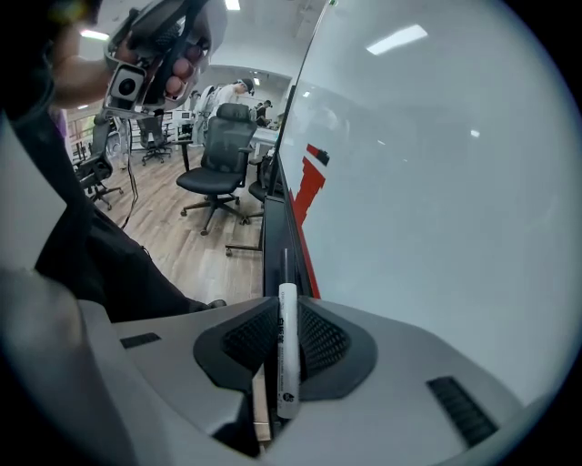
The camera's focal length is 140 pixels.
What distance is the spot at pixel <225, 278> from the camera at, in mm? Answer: 1013
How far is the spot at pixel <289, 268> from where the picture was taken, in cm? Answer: 11.1
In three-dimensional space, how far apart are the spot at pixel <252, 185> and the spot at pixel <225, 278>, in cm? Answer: 85.6
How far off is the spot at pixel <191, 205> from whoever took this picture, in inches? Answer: 51.5
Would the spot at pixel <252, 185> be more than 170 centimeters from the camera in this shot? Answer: Nope
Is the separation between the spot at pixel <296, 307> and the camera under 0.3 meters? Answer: Yep
